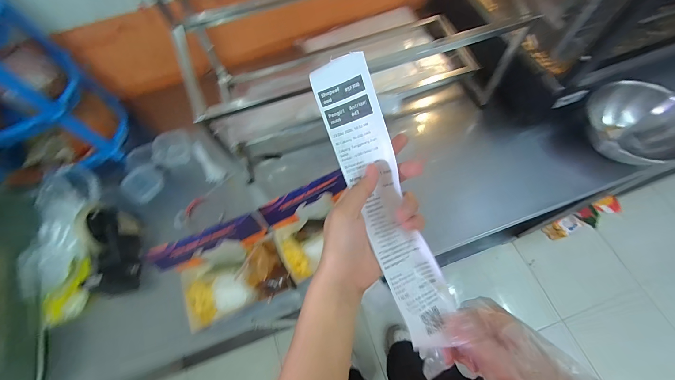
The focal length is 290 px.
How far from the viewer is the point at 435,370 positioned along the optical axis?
0.28 m

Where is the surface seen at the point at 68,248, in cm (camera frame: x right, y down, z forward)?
(-53.3, 11.5, 57.2)

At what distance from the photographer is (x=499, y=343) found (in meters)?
0.26

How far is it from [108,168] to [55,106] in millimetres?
157

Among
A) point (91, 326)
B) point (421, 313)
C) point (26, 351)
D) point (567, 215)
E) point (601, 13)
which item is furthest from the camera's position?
point (567, 215)

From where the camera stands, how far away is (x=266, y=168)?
2.199 feet

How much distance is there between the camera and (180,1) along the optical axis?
0.58 m

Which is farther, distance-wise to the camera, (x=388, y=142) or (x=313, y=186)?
(x=313, y=186)

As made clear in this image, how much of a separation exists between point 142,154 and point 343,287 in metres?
0.63

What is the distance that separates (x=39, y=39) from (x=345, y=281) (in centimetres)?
70.6

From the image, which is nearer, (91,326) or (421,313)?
(421,313)

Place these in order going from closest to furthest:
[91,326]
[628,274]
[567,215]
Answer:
1. [91,326]
2. [567,215]
3. [628,274]

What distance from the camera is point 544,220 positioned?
1146 mm

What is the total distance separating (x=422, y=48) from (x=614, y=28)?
1.210ft

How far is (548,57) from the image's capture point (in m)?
0.57

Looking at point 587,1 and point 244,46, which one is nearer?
point 587,1

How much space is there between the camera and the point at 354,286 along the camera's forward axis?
0.27 meters

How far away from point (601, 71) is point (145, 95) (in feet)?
3.36

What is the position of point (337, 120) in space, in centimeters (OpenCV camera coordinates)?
(0.0, -6.8, 28.2)

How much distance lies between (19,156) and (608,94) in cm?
129.7

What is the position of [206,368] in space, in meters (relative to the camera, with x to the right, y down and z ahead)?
(-0.551, 0.754, 1.220)

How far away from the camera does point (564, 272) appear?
4.903 ft

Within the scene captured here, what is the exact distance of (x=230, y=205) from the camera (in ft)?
2.10
